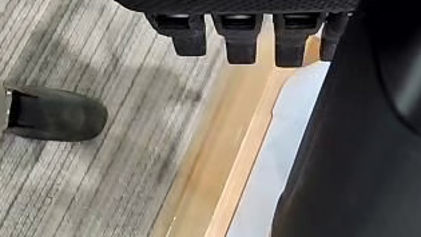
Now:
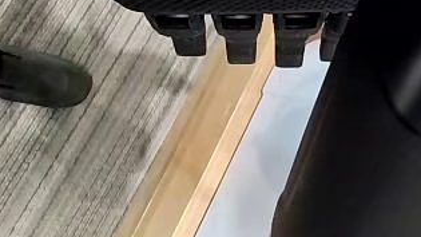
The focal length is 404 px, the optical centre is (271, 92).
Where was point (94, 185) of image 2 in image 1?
[115, 214]
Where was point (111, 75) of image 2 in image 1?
[125, 106]
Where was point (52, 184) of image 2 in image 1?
[75, 216]
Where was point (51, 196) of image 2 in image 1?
[75, 228]
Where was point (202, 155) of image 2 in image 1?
[218, 179]
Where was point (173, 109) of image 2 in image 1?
[186, 133]
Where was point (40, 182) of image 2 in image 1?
[64, 215]
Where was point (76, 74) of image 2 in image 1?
[92, 108]
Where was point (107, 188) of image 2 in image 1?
[128, 216]
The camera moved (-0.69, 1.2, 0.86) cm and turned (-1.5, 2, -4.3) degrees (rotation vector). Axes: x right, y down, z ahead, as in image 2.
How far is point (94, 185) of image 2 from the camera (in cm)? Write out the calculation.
Same point in image 1: (115, 214)
Lens distortion: small
Corrected for the turn = (115, 214) rotated by (1.5, -2, 4.3) degrees = (91, 192)
Parallax in y = 192 − 185 = 7 px, too small to triangulate
Estimated depth ≈ 54.8 cm
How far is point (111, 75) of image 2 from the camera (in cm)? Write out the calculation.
Same point in image 1: (125, 106)
Lens distortion: small
Corrected for the turn = (125, 106) rotated by (1.5, -2, 4.3) degrees = (109, 84)
Parallax in y = 84 − 75 = 9 px, too small to triangulate
Estimated depth ≈ 55.3 cm
